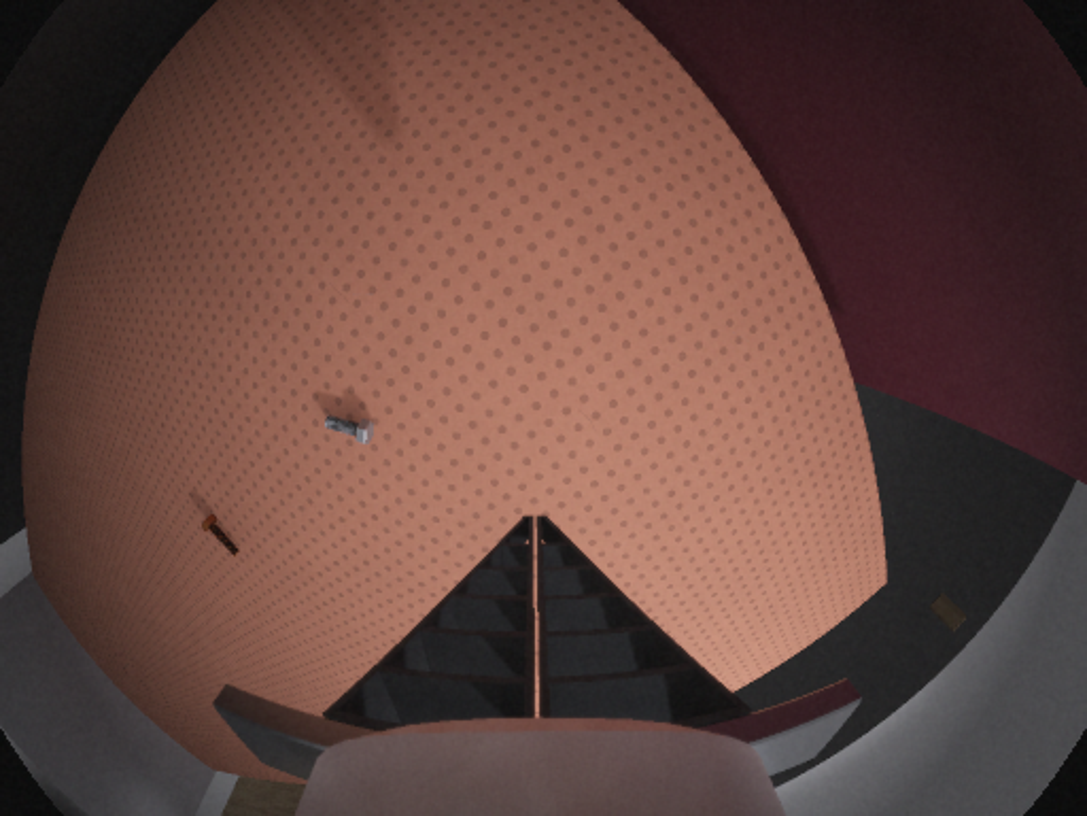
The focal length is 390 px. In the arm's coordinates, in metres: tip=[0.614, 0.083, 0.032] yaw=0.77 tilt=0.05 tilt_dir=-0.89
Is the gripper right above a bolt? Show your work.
Bolt: pixel (351, 428)
Where the gripper would land: (535, 436)
Offset right in the image ≈ -0.098 m
Offset up in the image ≈ 0.007 m
Image right, in the arm's axes = (cos(yaw), sin(yaw)) = (cos(0.77), sin(0.77)) = (0.718, 0.696)
Image up, in the arm's axes = (-sin(yaw), cos(yaw)) = (-0.696, 0.718)
Move = offset right * image right + offset up * image up = -0.098 * (0.718, 0.696) + 0.007 * (-0.696, 0.718) = (-0.075, -0.063) m
Goal = tip + move = (0.614, 0.083) + (-0.075, -0.063) = (0.539, 0.020) m
Length of the move = sqrt((-0.075)^2 + (-0.063)^2) = 0.098 m
Lined up (within 0.02 m)? 0.098 >= 0.02, so no
